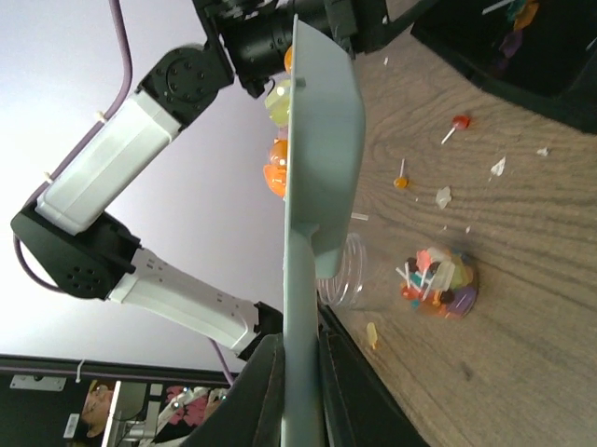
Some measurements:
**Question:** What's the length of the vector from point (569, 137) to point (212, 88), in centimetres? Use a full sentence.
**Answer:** distance from point (569, 137) to point (212, 88) is roughly 28.7 centimetres

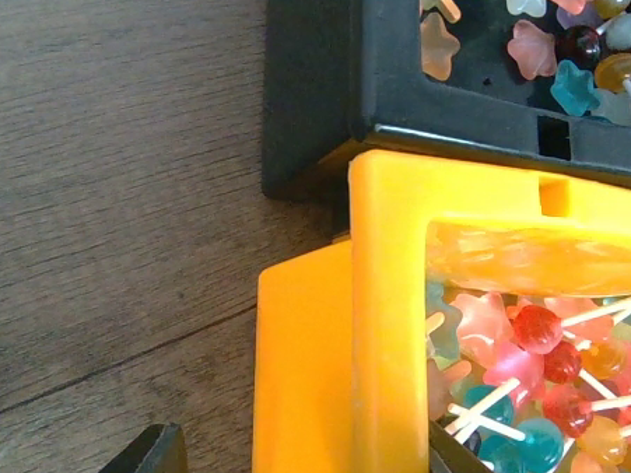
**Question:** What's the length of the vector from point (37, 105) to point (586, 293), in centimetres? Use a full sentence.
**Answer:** distance from point (37, 105) to point (586, 293) is roughly 16.4 centimetres

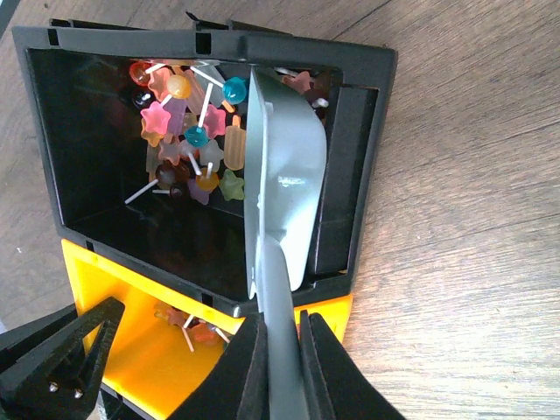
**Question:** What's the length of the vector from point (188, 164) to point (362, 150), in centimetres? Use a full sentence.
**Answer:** distance from point (188, 164) to point (362, 150) is roughly 13.1 centimetres

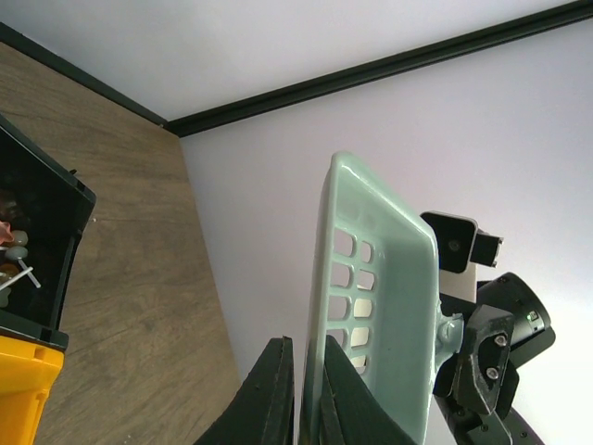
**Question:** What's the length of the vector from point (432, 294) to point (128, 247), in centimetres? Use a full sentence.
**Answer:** distance from point (432, 294) to point (128, 247) is roughly 39.8 centimetres

